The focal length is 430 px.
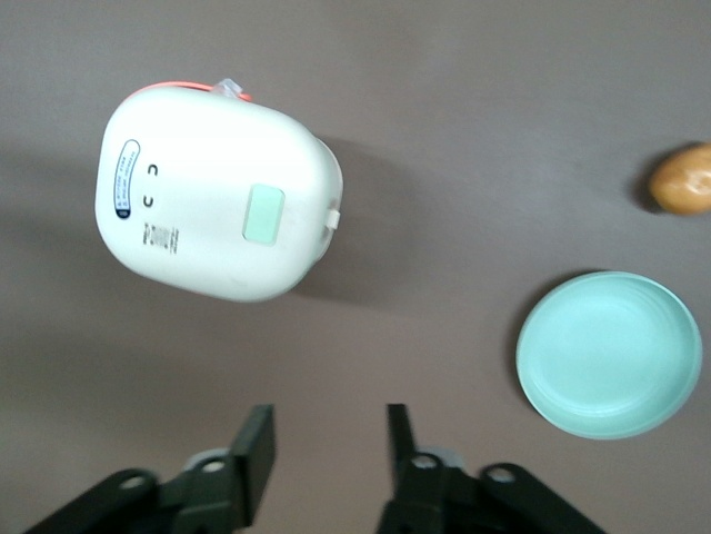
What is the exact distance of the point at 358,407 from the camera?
0.55 metres

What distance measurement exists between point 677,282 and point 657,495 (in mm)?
271

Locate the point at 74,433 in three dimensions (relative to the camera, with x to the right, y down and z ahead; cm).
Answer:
(-40.2, 23.3, 59.7)

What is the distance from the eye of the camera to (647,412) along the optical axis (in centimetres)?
49.6

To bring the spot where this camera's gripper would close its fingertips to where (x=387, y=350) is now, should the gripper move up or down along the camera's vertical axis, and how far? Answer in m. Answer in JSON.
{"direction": "down", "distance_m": 0.050}

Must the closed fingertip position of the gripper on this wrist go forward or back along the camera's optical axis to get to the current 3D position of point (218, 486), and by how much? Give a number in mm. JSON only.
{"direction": "back", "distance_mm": 57}

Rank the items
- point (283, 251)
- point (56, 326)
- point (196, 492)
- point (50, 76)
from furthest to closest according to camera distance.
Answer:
point (56, 326)
point (50, 76)
point (283, 251)
point (196, 492)

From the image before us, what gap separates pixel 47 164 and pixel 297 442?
479 mm

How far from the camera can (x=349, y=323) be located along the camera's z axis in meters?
0.53

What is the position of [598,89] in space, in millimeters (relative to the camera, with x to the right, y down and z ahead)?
(259, -194, 462)

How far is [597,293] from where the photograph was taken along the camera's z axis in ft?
1.59

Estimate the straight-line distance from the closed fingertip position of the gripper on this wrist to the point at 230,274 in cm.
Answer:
21.9

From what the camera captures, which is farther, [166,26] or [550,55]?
[166,26]

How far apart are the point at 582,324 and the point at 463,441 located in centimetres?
20.6

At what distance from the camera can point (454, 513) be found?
94 millimetres

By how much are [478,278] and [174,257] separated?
0.33 m

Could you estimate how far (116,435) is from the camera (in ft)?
1.94

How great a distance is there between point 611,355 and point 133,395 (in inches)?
24.09

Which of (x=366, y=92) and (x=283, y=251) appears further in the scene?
(x=366, y=92)

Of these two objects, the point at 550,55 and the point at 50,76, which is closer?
the point at 550,55

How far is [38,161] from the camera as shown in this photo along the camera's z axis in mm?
537

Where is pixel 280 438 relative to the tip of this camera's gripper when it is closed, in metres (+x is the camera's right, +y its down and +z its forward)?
(-0.097, 0.174, 0.412)

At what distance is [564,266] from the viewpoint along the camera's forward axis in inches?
19.52

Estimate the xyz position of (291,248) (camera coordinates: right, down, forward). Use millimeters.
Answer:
(-55, -15, 345)

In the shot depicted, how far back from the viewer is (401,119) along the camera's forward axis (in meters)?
0.49

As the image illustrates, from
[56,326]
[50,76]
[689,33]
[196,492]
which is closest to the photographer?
[196,492]

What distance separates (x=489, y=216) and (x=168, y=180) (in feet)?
1.12
